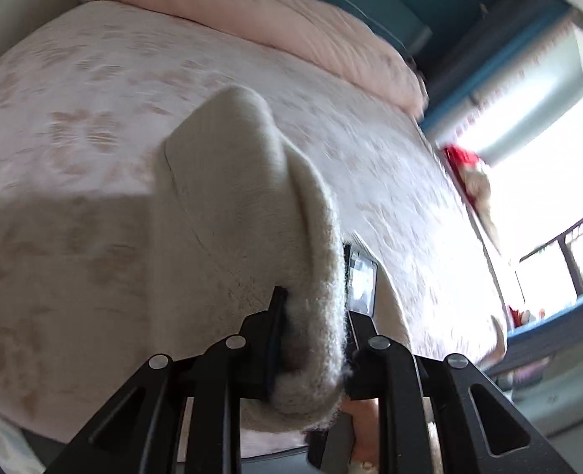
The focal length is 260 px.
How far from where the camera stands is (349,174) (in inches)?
23.35

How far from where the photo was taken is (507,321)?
37.08 inches

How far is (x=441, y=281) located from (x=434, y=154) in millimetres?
866

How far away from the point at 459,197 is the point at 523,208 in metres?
1.40

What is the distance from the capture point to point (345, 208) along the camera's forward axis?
20.40 inches

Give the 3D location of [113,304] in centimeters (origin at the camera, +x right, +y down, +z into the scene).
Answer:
(-18.8, 7.2, 22.0)

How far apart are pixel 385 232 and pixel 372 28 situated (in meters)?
1.65

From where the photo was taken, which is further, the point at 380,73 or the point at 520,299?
the point at 520,299

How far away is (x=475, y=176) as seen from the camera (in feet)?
4.90

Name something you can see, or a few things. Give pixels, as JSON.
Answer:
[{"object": "bed", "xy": [98, 100]}]

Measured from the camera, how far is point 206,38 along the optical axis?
577 mm

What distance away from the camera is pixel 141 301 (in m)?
0.24

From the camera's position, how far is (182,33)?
52.9cm

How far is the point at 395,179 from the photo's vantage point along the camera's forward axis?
73.4 cm

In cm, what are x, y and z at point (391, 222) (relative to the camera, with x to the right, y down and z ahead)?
(24.3, -3.3, 59.5)

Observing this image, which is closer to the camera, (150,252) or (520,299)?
(150,252)

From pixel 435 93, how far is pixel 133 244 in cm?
215.8

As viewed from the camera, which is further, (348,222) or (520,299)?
(520,299)
